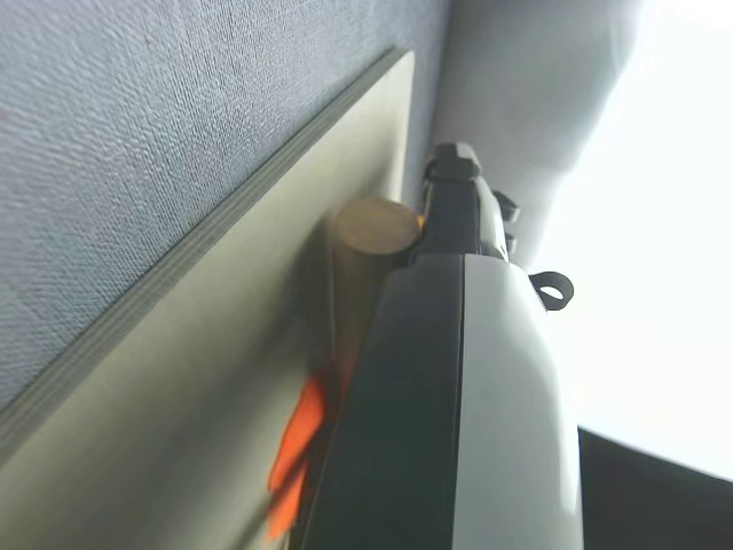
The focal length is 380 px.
How far off is the point at (33, 433) from the point at (70, 362) (cm)? Round it. Tell me briefly.
Roughly 1 cm in a straight line.
please estimate depth for the point at (70, 362)
I need it in cm. Round it. Tell me briefly.
Close to 5 cm.
How far is it from the point at (73, 380) over to the point at (20, 449) (cm)? Round it. Answer in a sentence.
The distance is about 1 cm.
What's the range from the camera to the point at (2, 400) (cm)? Round it. Tell me briefly.
Roughly 5 cm from the viewpoint.
Please tell me whether the point at (488, 88) or the point at (73, 380) is farther from the camera. Tell me briefly.
The point at (488, 88), by depth.
what is distance of the point at (33, 433) to the camera
I need it in cm. Round it. Answer in a sentence.
The point at (33, 433) sits about 5 cm away.
Please tell me the depth of the point at (124, 309) as seen from the camera. I need it in cm. Round it. Tell me briefly.
6 cm, roughly.
